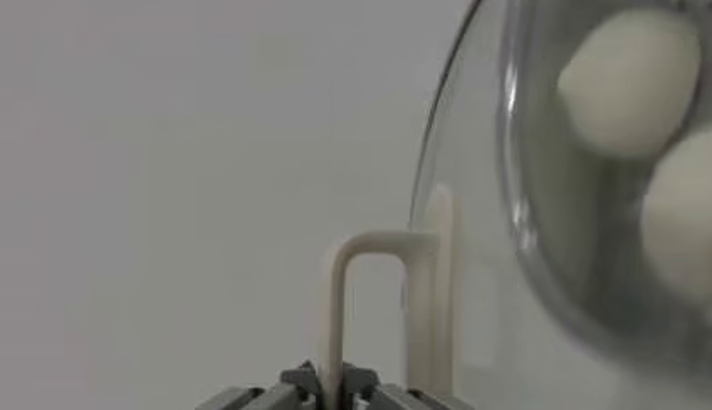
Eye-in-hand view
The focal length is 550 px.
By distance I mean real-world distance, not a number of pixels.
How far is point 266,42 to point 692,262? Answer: 43.5 centimeters or so.
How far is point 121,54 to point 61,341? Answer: 29.1 centimeters or so.
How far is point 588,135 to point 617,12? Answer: 6.8 centimeters or so.
